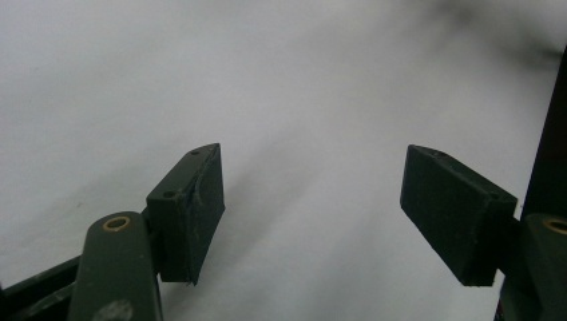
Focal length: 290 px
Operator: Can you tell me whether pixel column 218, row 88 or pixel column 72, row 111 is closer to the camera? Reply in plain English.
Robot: I'd say pixel column 72, row 111.
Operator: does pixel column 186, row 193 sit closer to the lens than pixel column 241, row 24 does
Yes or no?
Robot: Yes.
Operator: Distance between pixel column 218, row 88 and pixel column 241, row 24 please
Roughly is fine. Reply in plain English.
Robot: That's roughly 5 centimetres.
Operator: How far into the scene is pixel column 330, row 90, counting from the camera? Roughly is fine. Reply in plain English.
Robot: Around 18 centimetres.
